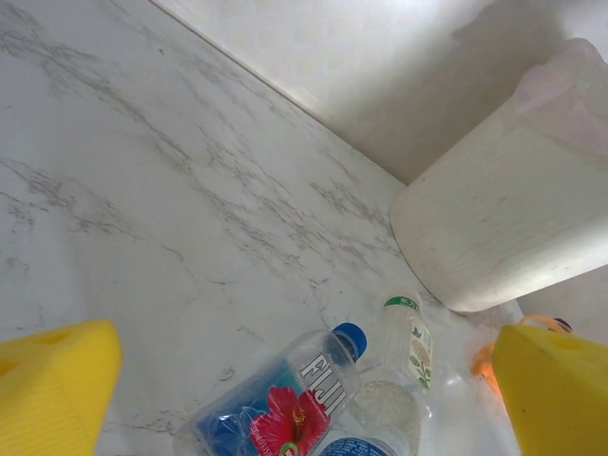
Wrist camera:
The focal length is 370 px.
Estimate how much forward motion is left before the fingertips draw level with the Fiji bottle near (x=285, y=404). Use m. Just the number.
0.064
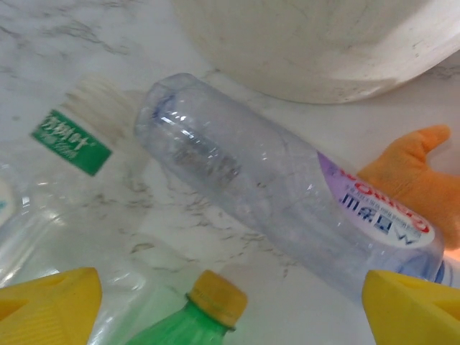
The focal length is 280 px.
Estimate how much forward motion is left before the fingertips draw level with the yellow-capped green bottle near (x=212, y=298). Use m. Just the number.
0.035
